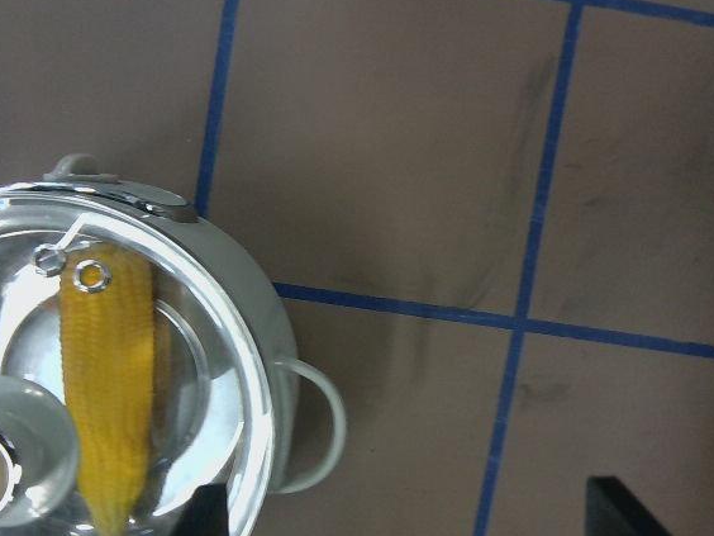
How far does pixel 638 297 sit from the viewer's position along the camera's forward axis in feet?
1.424

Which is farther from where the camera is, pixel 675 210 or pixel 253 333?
pixel 675 210

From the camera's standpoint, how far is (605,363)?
0.437 meters

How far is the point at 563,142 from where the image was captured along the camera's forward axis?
1.396 ft

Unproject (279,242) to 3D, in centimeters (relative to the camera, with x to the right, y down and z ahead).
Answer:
(-5.6, -1.8, 42.4)

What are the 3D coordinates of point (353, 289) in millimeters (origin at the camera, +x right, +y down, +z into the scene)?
(-2, 16, 428)

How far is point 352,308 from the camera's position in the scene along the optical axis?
0.429 metres

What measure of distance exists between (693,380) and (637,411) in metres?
0.048

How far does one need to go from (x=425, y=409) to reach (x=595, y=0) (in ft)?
1.058

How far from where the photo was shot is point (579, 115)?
425 millimetres

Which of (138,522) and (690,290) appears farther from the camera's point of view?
(690,290)

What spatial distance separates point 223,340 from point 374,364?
0.158 metres

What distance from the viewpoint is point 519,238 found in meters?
0.429

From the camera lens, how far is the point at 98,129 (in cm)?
41.6

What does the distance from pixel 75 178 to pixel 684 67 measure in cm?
41.8

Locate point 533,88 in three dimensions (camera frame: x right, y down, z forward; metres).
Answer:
(0.128, -0.130, 0.423)

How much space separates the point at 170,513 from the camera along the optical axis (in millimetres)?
379

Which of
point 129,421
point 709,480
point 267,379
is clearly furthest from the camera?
point 709,480

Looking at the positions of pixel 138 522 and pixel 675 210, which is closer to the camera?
pixel 138 522

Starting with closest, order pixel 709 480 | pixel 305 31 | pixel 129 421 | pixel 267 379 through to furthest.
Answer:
pixel 267 379, pixel 129 421, pixel 305 31, pixel 709 480

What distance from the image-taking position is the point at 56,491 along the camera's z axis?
259 mm

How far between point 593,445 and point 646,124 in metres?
0.242

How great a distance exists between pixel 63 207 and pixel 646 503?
450 millimetres
